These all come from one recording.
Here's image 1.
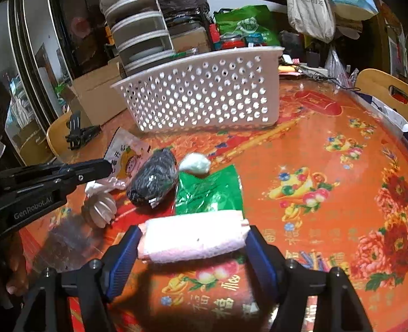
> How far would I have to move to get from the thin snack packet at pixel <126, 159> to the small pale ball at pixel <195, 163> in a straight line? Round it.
0.08 m
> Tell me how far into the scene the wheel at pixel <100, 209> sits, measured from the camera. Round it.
0.16 m
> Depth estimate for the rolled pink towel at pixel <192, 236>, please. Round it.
0.10 m
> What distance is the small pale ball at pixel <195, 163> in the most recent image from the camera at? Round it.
0.19 m
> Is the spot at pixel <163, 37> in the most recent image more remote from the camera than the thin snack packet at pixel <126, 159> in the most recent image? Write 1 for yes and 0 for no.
1
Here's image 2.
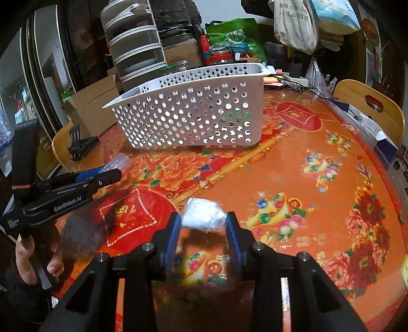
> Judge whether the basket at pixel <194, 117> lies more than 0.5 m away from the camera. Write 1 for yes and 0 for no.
0
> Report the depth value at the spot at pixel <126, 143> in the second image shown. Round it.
0.38 m
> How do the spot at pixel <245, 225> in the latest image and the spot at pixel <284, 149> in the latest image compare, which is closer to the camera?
the spot at pixel <245, 225> in the latest image
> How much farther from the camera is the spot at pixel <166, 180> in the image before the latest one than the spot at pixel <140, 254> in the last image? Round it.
0.10 m
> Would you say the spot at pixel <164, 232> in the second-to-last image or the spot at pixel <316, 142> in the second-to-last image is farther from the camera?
the spot at pixel <316, 142> in the second-to-last image
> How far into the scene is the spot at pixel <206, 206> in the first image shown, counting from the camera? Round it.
0.15 m
